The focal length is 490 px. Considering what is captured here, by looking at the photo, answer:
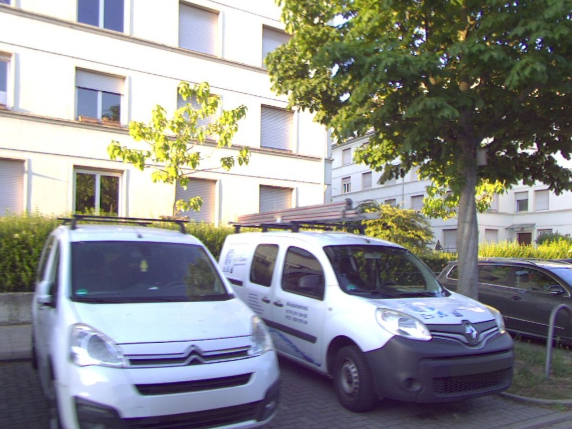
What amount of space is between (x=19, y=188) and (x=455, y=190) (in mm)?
12917

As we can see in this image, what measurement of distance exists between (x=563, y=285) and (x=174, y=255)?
256 inches

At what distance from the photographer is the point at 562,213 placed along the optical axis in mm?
38247

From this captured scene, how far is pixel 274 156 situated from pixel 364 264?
43.1ft

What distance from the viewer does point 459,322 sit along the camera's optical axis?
471cm

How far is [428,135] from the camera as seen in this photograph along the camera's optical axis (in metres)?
8.08

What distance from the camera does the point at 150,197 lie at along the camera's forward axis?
1693cm

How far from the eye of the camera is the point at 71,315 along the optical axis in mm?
3576

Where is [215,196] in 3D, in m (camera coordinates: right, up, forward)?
(-2.62, 0.62, 18.25)

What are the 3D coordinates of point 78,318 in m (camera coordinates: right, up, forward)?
(-1.50, -0.73, 3.49)

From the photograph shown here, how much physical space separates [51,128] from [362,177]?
129ft

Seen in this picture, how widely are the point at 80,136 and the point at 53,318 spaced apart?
13.5m

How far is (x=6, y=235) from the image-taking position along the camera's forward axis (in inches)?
336

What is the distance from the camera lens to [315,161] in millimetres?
20779

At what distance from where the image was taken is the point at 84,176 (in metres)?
19.4

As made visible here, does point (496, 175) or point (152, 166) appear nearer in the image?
point (496, 175)

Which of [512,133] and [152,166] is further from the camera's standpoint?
[152,166]

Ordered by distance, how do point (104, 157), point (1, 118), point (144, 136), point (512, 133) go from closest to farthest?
point (512, 133)
point (144, 136)
point (1, 118)
point (104, 157)

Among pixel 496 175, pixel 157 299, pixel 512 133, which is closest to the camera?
pixel 157 299

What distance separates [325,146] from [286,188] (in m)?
2.59

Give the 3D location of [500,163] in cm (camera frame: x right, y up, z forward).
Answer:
(355, 80, 837)

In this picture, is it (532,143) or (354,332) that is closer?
(354,332)

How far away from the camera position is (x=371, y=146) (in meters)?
9.25
